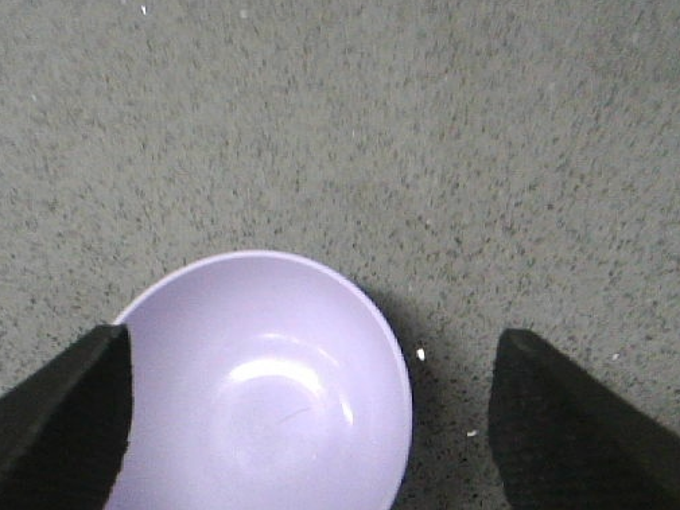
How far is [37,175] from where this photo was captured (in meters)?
0.389

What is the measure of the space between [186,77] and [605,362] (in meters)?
0.287

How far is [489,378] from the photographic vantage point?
11.85 inches

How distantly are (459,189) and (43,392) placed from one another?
0.282m

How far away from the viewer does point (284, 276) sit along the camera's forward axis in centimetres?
29.1

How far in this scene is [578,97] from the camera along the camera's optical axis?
36.4 centimetres

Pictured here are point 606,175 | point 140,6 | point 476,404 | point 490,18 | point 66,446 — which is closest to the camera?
point 66,446

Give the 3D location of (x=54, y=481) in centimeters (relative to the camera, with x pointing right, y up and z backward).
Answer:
(-3.7, -2.9, -8.6)

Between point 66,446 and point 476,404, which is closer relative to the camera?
point 66,446

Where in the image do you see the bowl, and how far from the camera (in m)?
(263, 447), 0.297 m

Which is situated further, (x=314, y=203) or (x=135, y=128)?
(x=135, y=128)

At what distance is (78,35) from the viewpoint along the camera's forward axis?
441 millimetres

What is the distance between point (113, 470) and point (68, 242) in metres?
0.282

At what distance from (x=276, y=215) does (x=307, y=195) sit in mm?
20

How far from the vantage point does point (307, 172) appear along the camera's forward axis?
36.4 centimetres

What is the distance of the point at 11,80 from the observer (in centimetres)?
43.0

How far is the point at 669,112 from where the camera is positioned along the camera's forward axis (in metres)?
0.352

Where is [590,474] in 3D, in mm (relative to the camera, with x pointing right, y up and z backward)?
(31, -27, -87)
